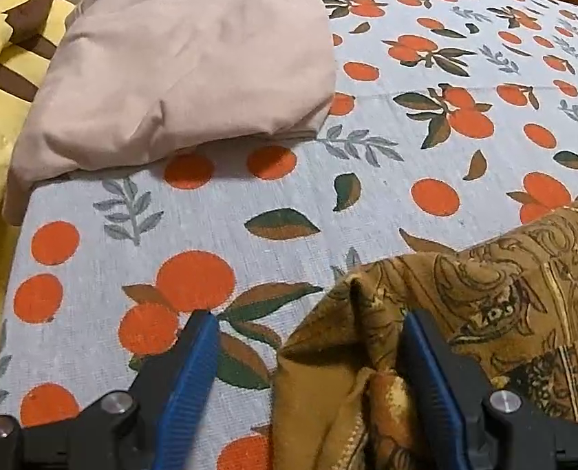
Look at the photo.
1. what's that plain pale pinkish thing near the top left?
it's a piece of folded cloth.
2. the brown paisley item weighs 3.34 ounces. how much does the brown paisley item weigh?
it weighs 3.34 ounces.
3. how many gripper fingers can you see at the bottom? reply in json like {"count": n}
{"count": 2}
4. Depth of pixel (506, 129) from the viewer? Reply in plain English.
20 cm, roughly.
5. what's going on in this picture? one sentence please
a gripper is held over a brown paisley cloth lying on a pale sheet printed with oranges and leaves, with a pale pinkish cloth near the top left.
6. how far away is the folded beige cloth at pixel (194, 49) from the camera in this shot
Reply in plain English.
It's roughly 20 cm from the lens.
7. Work out which of pixel (143, 22) and the orange-print bedspread at pixel (455, 180) is closer to the camera. Reply in plain English.
the orange-print bedspread at pixel (455, 180)
8. For pixel (265, 231) and pixel (515, 60), whose distance to the camera is larger? Reply in plain English.
Pixel (515, 60) is more distant.
